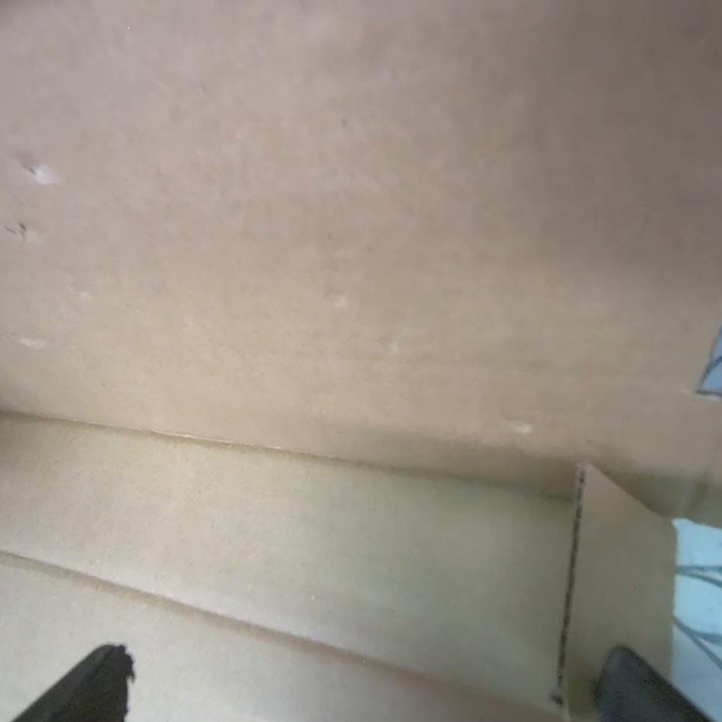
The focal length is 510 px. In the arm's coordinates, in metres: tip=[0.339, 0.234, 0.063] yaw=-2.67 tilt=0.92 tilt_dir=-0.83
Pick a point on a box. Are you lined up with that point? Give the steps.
Box: pixel (307, 227)
Spot straight below the gripper: (419, 654)
Gap right in the image ≈ 0.004 m
Gap up in the image ≈ 0.069 m
Image right, in the arm's axes = (cos(yaw), sin(yaw)) = (cos(-2.67), sin(-2.67)) = (-0.891, -0.454)
Image up, in the arm's axes = (-sin(yaw), cos(yaw)) = (0.454, -0.891)
Move = gap right * image right + gap up * image up = 0.004 * (-0.891, -0.454) + 0.069 * (0.454, -0.891) = (0.028, -0.063) m
Target = tip + move = (0.339, 0.234) + (0.028, -0.063) = (0.367, 0.171) m
Distance to move = sqrt(0.028^2 + (-0.063)^2) = 0.069 m
Lined up (within 0.02 m)? 0.069 >= 0.02, so no
